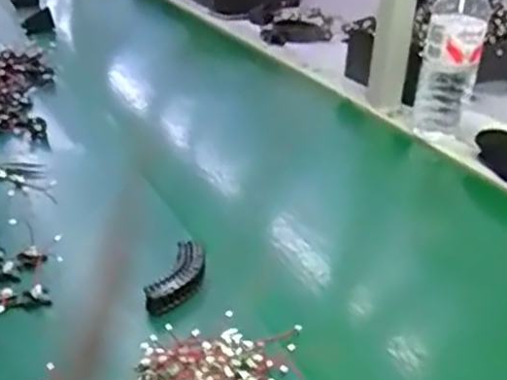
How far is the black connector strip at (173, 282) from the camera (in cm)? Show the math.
Edge pixels: (201, 246), (150, 315)
Actual size ~ 7.6 cm
Size in the image = sqrt((201 - 150)**2 + (315 - 246)**2) = 86 px
Focal length ~ 700 px
Depth = focal length * actual size / size in the image = 700 * 7.6 / 86 = 61.9 cm
